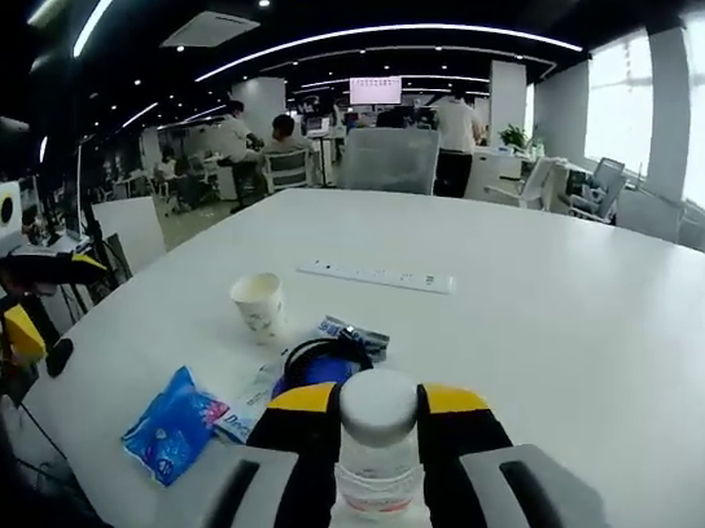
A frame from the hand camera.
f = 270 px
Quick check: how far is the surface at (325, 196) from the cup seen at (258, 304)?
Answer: 77.2 cm
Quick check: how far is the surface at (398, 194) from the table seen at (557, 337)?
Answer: 79.0 cm
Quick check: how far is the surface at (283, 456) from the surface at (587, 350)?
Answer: 44.1 cm
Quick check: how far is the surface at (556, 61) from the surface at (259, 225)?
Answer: 544.1 cm
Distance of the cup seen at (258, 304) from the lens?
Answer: 32.8 cm
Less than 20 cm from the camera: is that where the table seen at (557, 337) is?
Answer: no
